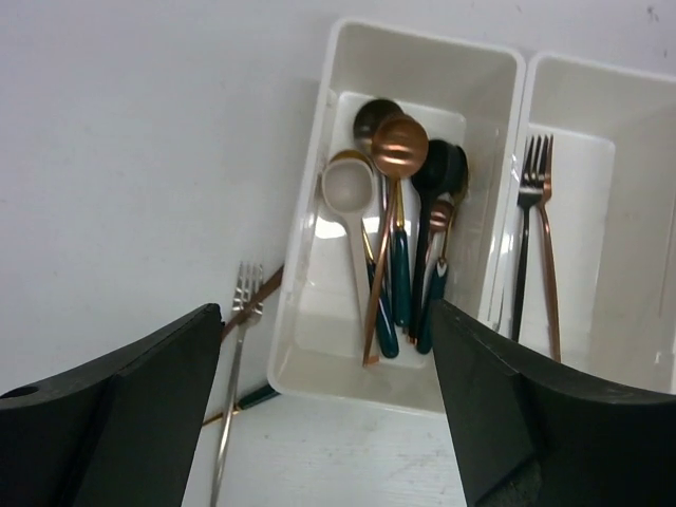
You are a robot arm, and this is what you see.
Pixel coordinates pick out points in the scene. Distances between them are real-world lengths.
How far is the spot at pixel (17, 375) to the spot at pixel (380, 364)? Answer: 12.4 inches
Along the viewing direction, how far away is the spot at pixel (558, 217)? Answer: 15.1 inches
The spot at pixel (45, 56) to the spot at pixel (397, 349), how far? Answer: 16.0 inches
Is it the case that the spot at pixel (212, 19) lies farther from the camera than the spot at pixel (511, 357)? Return a boolean. Answer: True
Determine whether the spot at pixel (397, 349) is located at a distance greater than 30 inches from the camera. Return a boolean. Answer: False
Please estimate how far the spot at pixel (558, 217) lies from the spot at pixel (212, 19). Answer: 14.4 inches
Along the viewing direction, how far away is the spot at pixel (17, 375)? Answer: 14.1 inches
From the viewpoint of this shot, is the spot at pixel (45, 56) under 6 inches away? Return a boolean. Answer: False
